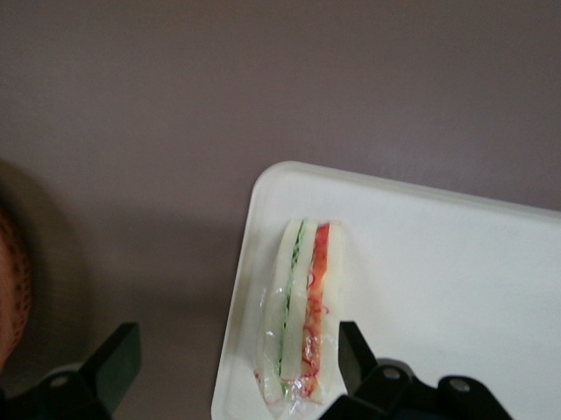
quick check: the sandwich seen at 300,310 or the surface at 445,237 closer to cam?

the sandwich seen at 300,310

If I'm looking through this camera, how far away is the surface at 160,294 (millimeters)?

321 mm

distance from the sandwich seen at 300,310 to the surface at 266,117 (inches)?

6.7 in

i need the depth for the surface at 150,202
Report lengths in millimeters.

318 mm

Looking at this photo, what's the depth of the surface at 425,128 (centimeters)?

29.3 cm

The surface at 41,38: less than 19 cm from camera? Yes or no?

no

